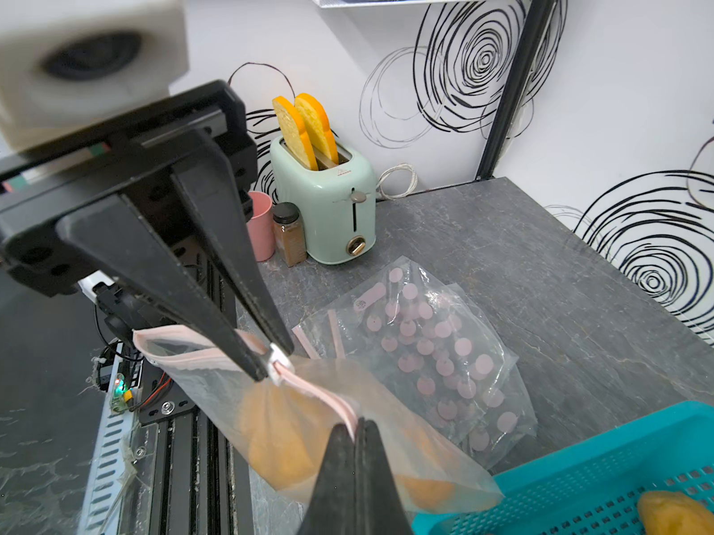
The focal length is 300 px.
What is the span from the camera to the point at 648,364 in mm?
450

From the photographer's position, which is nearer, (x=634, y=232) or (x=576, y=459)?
(x=576, y=459)

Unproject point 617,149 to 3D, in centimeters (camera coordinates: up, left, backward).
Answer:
(20.3, -47.9, -55.5)

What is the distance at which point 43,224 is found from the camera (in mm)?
89

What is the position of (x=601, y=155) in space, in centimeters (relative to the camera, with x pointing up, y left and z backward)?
(20.2, -47.1, -58.2)

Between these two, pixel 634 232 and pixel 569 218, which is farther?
pixel 569 218

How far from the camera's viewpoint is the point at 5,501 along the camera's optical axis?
31.7 centimetres

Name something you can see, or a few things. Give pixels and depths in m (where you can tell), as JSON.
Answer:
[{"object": "spice jar", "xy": [288, 231], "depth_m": 0.505}, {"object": "mint toaster", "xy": [326, 204], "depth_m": 0.462}, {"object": "pink zip strip", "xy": [332, 398]}, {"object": "pink cup", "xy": [259, 227], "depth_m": 0.501}]

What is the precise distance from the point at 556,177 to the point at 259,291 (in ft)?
2.504

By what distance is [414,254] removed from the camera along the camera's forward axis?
58.8 cm

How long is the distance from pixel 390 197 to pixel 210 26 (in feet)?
1.454

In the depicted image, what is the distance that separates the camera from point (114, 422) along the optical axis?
372mm

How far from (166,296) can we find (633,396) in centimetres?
56.9

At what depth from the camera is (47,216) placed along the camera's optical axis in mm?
89

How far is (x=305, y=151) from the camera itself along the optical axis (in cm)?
46.9

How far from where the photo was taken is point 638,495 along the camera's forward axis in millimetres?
341

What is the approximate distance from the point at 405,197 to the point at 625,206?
41.5 centimetres

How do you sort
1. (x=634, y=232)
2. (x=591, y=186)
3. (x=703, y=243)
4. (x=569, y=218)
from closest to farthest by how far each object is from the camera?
(x=703, y=243) → (x=634, y=232) → (x=591, y=186) → (x=569, y=218)
